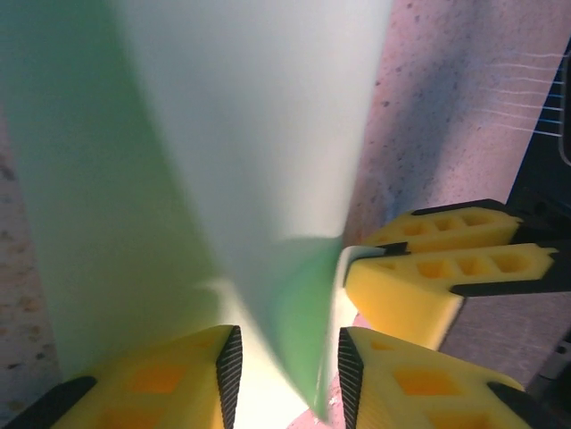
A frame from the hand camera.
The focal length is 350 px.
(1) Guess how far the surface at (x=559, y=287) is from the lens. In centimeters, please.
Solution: Around 9.6cm.
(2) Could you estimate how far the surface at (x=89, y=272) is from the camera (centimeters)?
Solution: Around 6.3cm.
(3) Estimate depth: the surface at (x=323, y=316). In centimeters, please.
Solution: Roughly 14.8cm from the viewpoint.
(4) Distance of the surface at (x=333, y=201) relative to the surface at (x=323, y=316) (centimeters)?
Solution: Best guess: 5.5cm.
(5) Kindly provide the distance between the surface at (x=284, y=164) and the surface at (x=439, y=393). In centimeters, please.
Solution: Around 6.3cm, point to point.
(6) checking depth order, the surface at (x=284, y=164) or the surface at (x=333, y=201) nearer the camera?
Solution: Looks like the surface at (x=284, y=164).
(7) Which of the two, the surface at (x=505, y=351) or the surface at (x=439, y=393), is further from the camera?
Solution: The more distant is the surface at (x=505, y=351).
